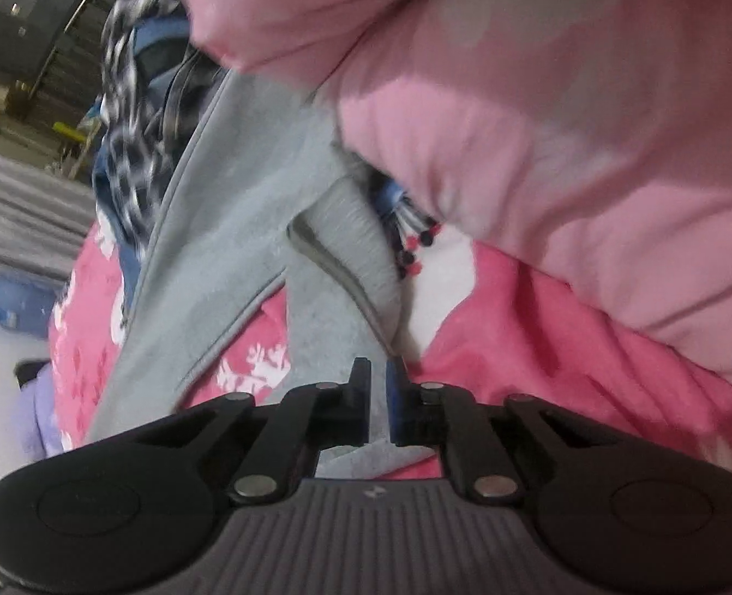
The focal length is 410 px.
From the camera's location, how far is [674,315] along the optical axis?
13.8cm

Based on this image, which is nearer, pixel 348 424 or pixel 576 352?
pixel 348 424

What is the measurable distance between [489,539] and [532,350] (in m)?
0.173

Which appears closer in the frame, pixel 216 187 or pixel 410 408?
pixel 410 408

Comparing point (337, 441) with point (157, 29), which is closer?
point (337, 441)

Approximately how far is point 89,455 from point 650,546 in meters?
0.093

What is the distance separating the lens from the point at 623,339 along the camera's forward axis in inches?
6.83

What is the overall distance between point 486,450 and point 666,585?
0.042 metres

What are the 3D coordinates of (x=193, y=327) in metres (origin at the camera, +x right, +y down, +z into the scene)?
(-0.185, 0.032, 0.407)

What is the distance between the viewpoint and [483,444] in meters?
0.072

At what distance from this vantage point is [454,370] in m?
0.232

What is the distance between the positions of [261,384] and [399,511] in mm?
295

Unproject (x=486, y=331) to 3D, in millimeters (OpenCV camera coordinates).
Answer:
(68, 19, 222)

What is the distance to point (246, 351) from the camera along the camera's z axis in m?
0.355

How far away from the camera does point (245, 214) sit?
1.291 feet

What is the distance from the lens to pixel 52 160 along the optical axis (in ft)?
7.658

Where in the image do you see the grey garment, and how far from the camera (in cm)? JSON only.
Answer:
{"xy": [238, 239], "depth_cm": 39.7}

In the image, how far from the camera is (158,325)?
461mm

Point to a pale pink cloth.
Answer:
[558, 125]
